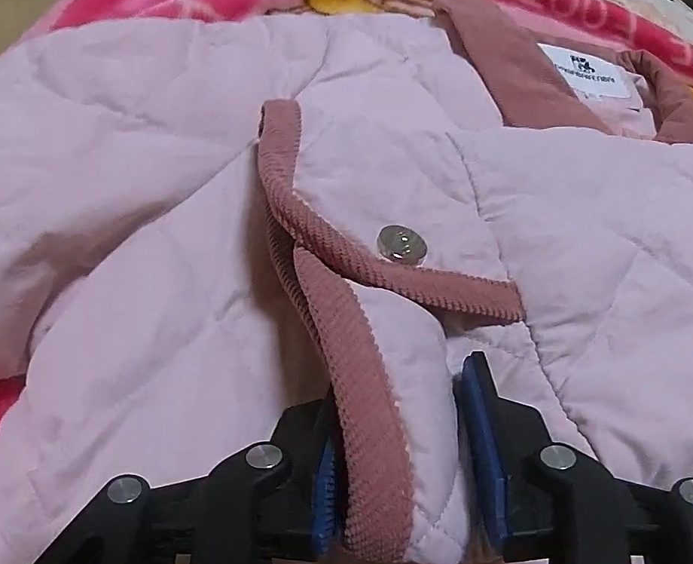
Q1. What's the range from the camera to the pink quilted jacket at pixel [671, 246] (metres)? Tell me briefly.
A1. Estimated at 0.145 metres.

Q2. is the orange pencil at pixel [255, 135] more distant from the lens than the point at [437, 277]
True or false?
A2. I don't see the orange pencil anywhere in the frame.

